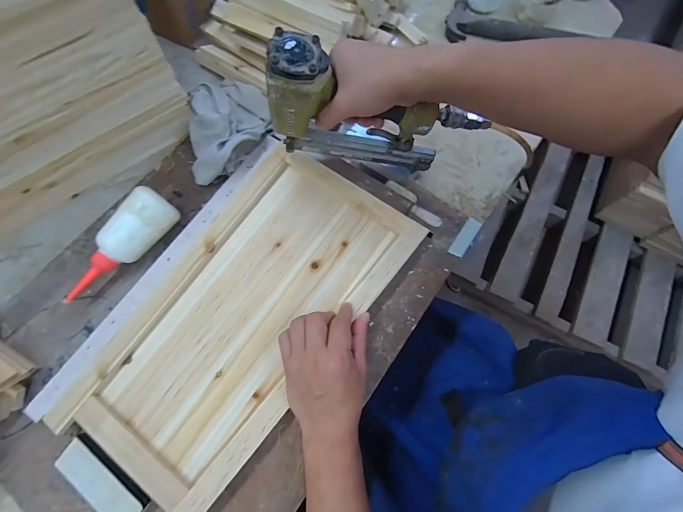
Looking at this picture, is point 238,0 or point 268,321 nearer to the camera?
point 268,321

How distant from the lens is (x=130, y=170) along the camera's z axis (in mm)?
504

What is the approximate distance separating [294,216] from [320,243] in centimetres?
5.6

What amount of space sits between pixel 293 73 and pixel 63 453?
0.47m

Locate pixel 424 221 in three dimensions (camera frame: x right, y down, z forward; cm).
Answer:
(11.4, -4.7, 45.2)

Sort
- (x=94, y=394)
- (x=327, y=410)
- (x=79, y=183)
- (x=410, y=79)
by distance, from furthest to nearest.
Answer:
(x=79, y=183) → (x=94, y=394) → (x=327, y=410) → (x=410, y=79)

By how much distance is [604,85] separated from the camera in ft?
0.83

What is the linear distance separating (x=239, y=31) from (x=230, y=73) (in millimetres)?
65

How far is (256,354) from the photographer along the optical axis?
1.327ft

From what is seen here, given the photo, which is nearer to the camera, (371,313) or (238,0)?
(371,313)

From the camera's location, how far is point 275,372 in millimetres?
400

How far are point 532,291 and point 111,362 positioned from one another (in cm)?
110.4

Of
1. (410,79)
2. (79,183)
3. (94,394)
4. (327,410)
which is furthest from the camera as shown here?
(79,183)

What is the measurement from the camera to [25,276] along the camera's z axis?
0.46 metres

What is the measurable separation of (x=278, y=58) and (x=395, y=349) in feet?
1.13

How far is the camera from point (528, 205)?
3.542 ft

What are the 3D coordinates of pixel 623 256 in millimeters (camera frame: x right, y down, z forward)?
(904, 3, 1053)

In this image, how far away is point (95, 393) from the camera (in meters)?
0.38

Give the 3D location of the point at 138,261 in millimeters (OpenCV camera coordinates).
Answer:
(-276, 8, 448)

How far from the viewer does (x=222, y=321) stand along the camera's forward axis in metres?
0.41

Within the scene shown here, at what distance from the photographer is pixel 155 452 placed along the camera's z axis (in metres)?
0.37

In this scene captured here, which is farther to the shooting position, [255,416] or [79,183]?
[79,183]

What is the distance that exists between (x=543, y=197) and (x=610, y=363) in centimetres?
79.3
